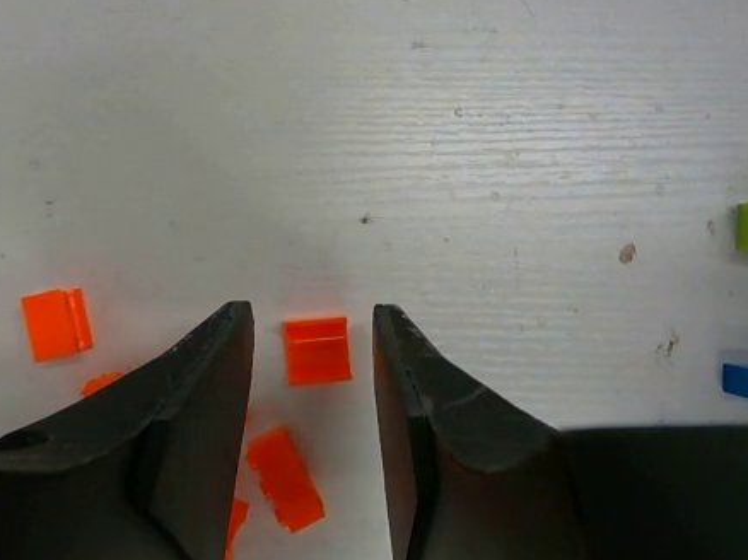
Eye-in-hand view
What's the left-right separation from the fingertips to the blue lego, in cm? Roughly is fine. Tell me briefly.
11 cm right, roughly.

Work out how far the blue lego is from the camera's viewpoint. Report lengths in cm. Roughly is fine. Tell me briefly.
Looks like 17 cm.

